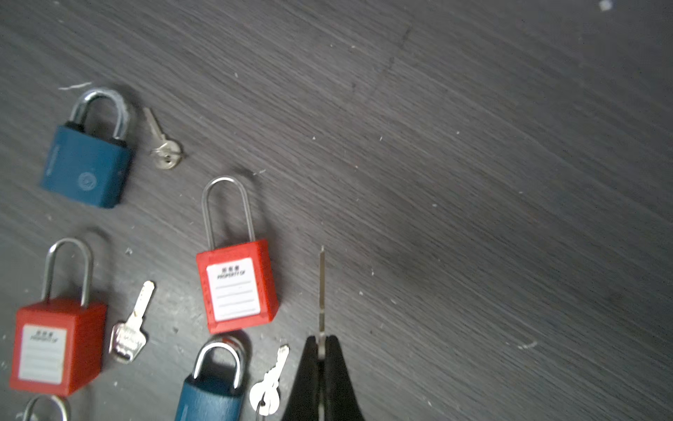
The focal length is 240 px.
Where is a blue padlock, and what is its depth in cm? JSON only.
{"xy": [87, 161], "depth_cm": 14.7}
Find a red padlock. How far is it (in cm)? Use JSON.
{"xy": [235, 269], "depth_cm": 13.9}
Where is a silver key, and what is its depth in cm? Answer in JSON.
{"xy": [127, 339], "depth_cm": 15.8}
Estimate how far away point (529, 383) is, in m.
0.151
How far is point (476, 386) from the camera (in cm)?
15.2
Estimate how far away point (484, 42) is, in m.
0.156
